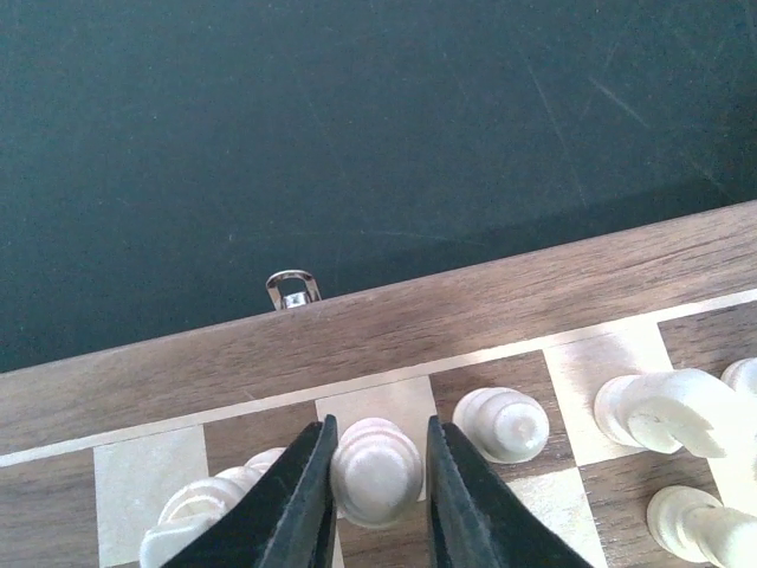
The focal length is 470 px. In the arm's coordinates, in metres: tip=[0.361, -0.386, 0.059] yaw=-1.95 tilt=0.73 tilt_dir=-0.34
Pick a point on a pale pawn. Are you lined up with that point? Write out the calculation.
Pale pawn: at (503, 420)
Where the gripper would land if lowered straight down: (383, 447)
Error right in the picture ≈ 0.021 m
Error up in the picture ≈ 0.005 m
Picture right, in the arm's axes = (cos(yaw), sin(yaw)) = (cos(-1.95), sin(-1.95)) = (-0.370, -0.929)
Picture up, in the arm's axes = (-sin(yaw), cos(yaw)) = (0.929, -0.370)
Move = error right × picture right + error up × picture up = 0.021 × (-0.370, -0.929) + 0.005 × (0.929, -0.370) = (-0.003, -0.021) m
Target = tip + move = (0.361, -0.386) + (-0.003, -0.021) = (0.358, -0.407) m
Length of the move = √((-0.003)² + (-0.021)²) = 0.021 m
Lined up (within 0.02 m)? 0.021 ≥ 0.02, so no
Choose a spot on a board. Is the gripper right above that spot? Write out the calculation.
Board: at (107, 431)
Where the gripper would land if lowered straight down: (383, 447)
Error right in the picture ≈ -0.076 m
Error up in the picture ≈ 0.002 m
Picture right, in the arm's axes = (cos(yaw), sin(yaw)) = (cos(-1.95), sin(-1.95)) = (-0.370, -0.929)
Picture up, in the arm's axes = (-sin(yaw), cos(yaw)) = (0.929, -0.370)
Move = error right × picture right + error up × picture up = -0.076 × (-0.370, -0.929) + 0.002 × (0.929, -0.370) = (0.030, 0.070) m
Target = tip + move = (0.361, -0.386) + (0.030, 0.070) = (0.391, -0.316) m
Length of the move = √(0.030² + 0.070²) = 0.076 m
Lined up (within 0.02 m)? 0.076 ≥ 0.02, so no
